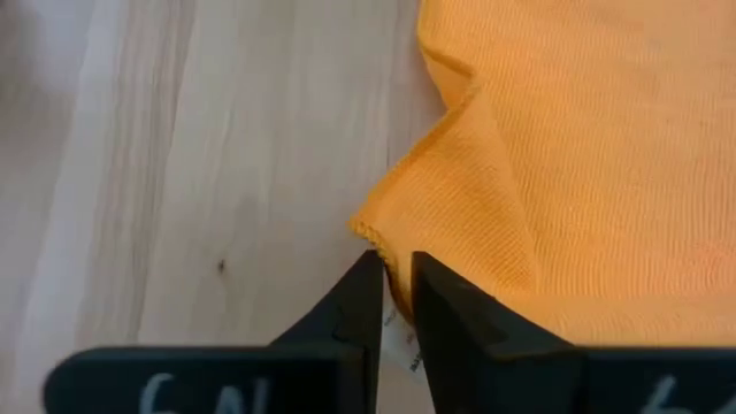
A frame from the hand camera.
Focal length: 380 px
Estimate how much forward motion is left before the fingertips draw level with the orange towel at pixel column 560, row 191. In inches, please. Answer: ~1.7 inches
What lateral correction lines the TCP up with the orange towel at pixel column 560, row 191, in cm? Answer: right 6.3 centimeters
